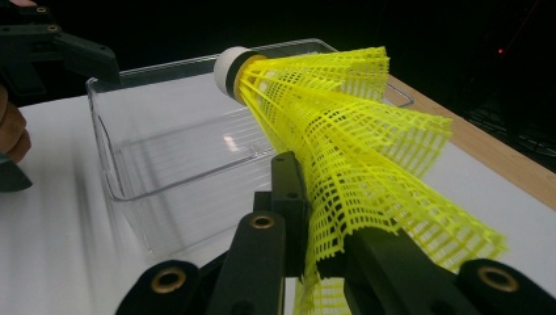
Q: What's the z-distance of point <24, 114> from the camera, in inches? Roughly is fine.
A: Along the camera's viewing axis, point <24, 114> is 13 inches out.
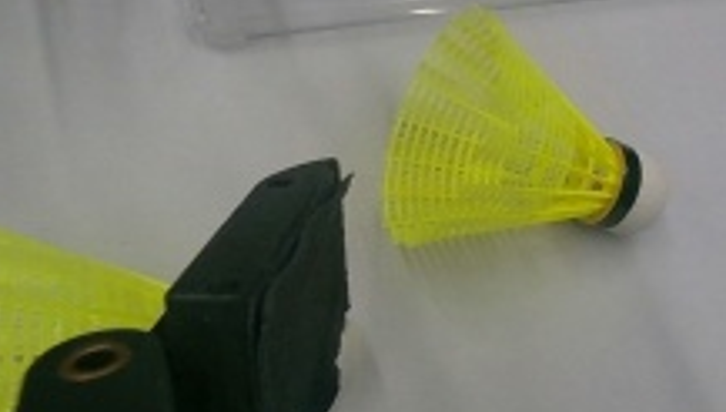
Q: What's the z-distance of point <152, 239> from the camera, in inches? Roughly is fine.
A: Along the camera's viewing axis, point <152, 239> is 8 inches out.
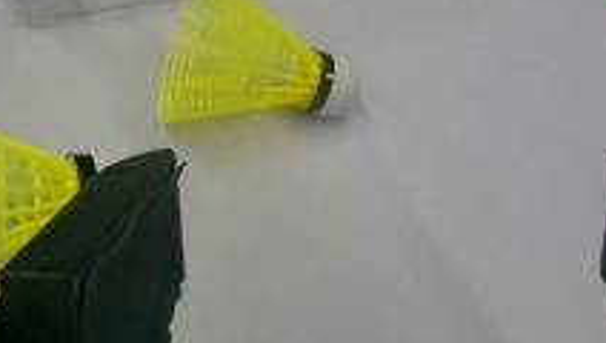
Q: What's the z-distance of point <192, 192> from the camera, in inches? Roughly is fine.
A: Along the camera's viewing axis, point <192, 192> is 9 inches out.
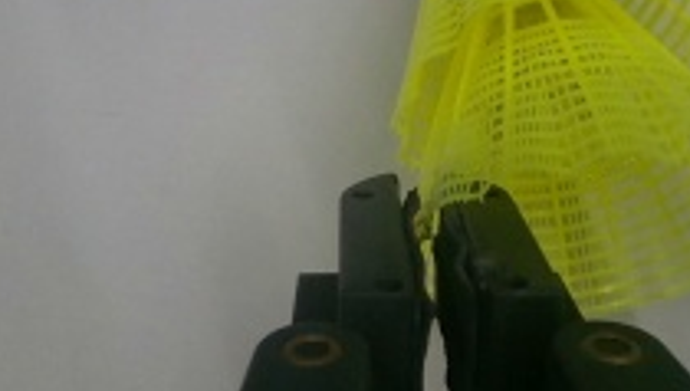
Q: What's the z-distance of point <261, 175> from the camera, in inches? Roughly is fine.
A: Along the camera's viewing axis, point <261, 175> is 6 inches out.
